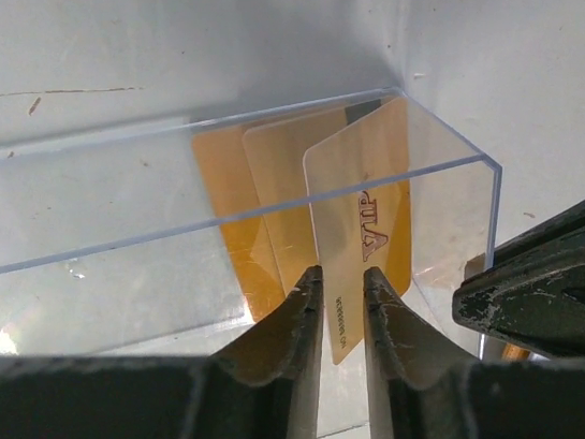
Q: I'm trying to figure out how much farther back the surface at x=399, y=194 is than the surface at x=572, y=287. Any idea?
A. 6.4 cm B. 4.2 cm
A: A.
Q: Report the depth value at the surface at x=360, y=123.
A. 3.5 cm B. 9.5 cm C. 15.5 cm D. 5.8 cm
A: C.
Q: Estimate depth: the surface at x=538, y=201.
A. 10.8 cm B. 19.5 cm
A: B.
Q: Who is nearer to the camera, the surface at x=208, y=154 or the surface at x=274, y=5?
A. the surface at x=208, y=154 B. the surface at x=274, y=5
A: B.
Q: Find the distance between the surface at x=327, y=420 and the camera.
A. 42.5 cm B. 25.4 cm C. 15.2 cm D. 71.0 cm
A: B.
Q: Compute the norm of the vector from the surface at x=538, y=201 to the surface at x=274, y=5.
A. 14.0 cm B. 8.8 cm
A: A.
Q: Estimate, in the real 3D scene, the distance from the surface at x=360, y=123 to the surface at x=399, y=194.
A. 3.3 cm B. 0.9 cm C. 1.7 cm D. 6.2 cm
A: A.
